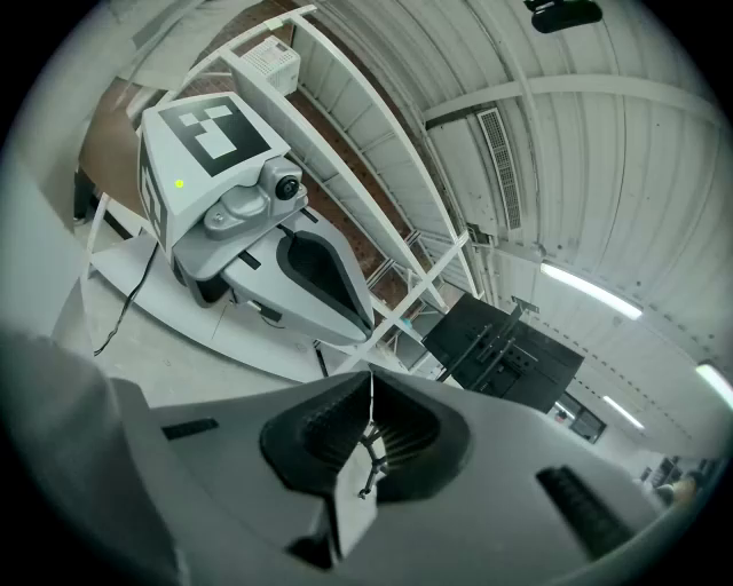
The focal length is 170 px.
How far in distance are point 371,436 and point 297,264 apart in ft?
5.266

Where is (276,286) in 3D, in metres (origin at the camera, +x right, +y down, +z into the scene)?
(-0.052, -0.002, 0.092)

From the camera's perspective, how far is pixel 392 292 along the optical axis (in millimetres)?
2133

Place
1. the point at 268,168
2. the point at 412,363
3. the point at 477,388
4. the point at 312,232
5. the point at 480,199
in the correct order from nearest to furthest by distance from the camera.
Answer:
the point at 268,168
the point at 312,232
the point at 477,388
the point at 480,199
the point at 412,363

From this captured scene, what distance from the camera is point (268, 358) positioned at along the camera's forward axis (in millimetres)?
1144

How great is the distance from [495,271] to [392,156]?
2402 millimetres

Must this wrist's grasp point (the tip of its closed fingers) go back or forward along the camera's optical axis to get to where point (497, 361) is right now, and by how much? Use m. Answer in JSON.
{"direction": "forward", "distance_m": 0.835}

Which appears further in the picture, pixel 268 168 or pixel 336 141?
pixel 336 141

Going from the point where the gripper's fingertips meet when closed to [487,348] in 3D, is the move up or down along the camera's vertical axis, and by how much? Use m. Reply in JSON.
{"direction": "down", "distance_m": 0.361}

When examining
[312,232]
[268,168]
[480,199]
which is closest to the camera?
[268,168]

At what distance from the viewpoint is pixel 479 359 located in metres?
1.062

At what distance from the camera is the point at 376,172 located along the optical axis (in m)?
1.331

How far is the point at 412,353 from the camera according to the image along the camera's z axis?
220.4cm

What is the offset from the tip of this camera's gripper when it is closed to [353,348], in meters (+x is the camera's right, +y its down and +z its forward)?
(-0.115, 0.416, 1.253)

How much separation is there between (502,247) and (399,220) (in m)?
1.558

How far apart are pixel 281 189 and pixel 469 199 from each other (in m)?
2.152

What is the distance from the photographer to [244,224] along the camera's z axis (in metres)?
0.083

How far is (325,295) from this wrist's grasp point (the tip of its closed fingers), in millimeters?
54

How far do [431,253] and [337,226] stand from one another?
1138mm

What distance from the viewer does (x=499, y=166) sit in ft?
3.537

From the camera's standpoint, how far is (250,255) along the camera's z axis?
89 mm

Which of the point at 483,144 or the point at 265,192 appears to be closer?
the point at 265,192

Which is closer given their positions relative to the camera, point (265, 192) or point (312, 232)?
point (265, 192)

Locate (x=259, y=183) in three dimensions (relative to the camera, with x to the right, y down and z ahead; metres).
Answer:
(-0.067, -0.066, 0.087)

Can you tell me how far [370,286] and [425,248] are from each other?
800 mm

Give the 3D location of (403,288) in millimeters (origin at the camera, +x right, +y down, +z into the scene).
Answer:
(452, -23, 2194)

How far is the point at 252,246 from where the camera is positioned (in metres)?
0.090
